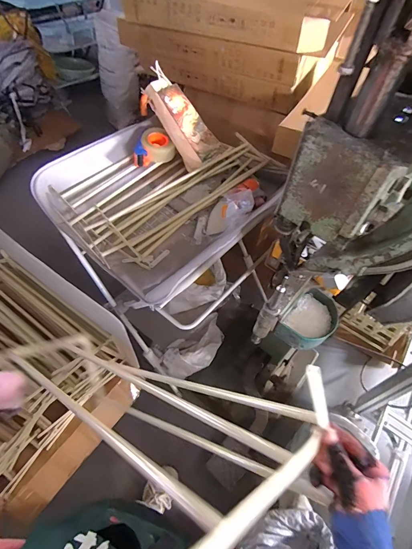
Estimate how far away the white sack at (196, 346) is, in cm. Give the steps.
Edge pixels: (166, 372), (222, 332)
True span ≈ 32.1 cm
Span in the image = √((222 − 166)² + (372 − 332)²) = 69 px
Focal length ≈ 310 px
Distance = focal length × true span / span in the image = 310 × 32.1 / 69 = 144.2 cm
